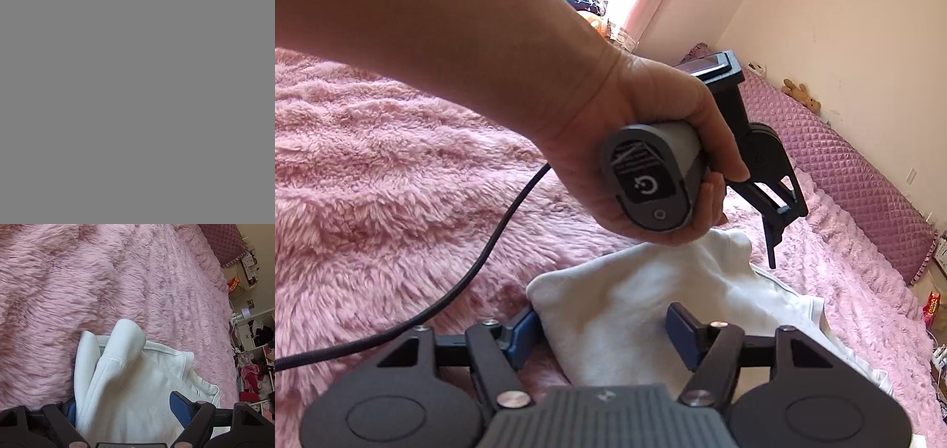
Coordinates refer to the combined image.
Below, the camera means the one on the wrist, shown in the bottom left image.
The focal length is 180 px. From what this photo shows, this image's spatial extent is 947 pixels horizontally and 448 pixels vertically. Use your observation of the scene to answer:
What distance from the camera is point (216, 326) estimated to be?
836mm

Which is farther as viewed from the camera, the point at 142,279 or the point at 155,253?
the point at 155,253

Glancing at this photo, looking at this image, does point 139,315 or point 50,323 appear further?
point 139,315

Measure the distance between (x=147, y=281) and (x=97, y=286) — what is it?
0.458 ft

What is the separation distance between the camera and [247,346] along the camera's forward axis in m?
2.305

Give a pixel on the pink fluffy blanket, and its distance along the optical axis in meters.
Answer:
[34,287], 0.121 meters

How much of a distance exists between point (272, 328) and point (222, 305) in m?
1.913

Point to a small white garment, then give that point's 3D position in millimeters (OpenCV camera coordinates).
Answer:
[130, 383], at (-7, 48, 178)

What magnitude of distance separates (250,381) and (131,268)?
231.9cm

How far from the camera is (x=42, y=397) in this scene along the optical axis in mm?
99

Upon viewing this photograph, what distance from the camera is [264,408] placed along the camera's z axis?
1624 mm

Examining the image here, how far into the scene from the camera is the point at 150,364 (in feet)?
0.729

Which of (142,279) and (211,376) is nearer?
(142,279)

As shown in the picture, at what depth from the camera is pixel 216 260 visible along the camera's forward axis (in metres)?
1.414

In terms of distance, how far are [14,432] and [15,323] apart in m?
0.073

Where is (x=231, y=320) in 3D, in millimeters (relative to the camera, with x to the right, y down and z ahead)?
(809, -149, 1393)

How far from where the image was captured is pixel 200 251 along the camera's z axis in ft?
3.842

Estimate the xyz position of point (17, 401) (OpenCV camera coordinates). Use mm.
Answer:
(-72, 38, 85)

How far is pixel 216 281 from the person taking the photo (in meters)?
1.268
